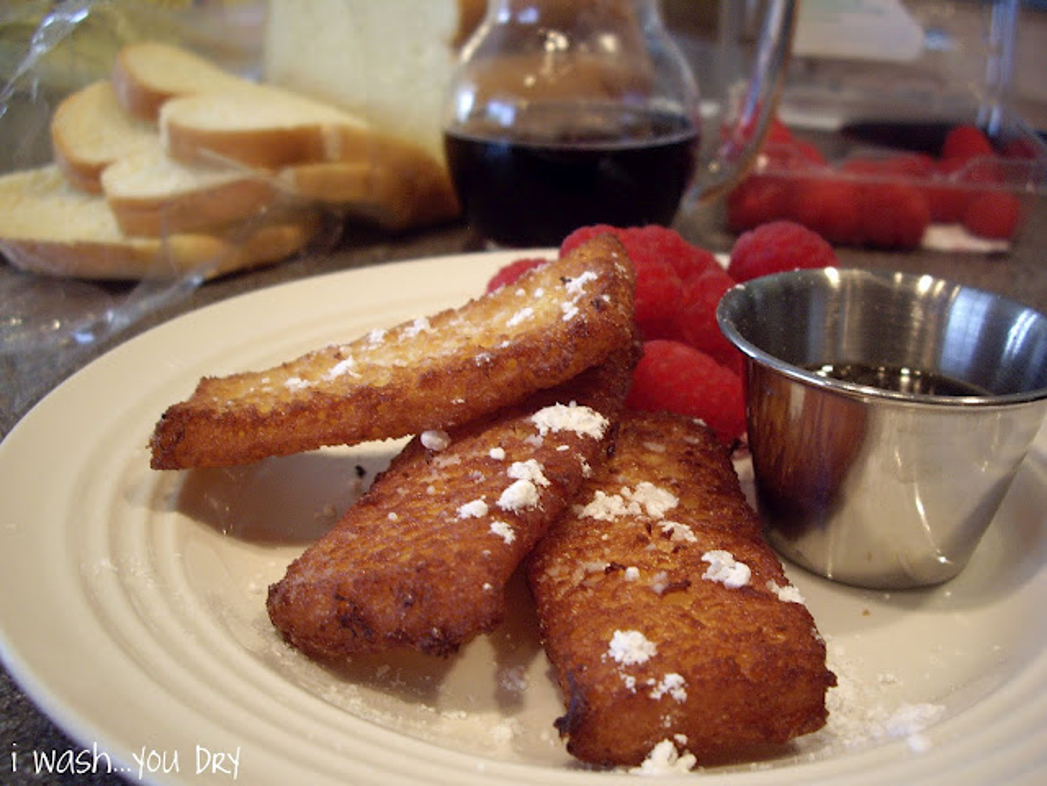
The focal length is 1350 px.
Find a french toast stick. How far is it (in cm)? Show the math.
Position in the image: (413, 370)
Edges: (151, 456), (632, 298)
Apparent size = sqrt((632 - 151)**2 + (456 - 298)**2) = 506 px
True size ~ 9.6 cm
Distance from the camera = focal length * true size / apparent size = 1350 * 9.6 / 506 = 25.6 cm
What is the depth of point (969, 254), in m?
0.44
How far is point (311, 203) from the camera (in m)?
0.42
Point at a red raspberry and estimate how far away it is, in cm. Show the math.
Position in the image: (689, 387)
Edges: (640, 362), (745, 416)
Apparent size = sqrt((745 - 640)**2 + (416 - 362)**2) = 118 px
True size ~ 2.6 cm
Distance from the camera = focal length * true size / apparent size = 1350 * 2.6 / 118 = 29.7 cm
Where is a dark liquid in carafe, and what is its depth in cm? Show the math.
Position in the image: (571, 172)
Edges: (457, 182), (696, 159)
Apparent size = sqrt((696 - 457)**2 + (182 - 159)**2) = 240 px
True size ~ 6.8 cm
Distance from the camera = focal length * true size / apparent size = 1350 * 6.8 / 240 = 38.2 cm
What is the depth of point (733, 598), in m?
0.23
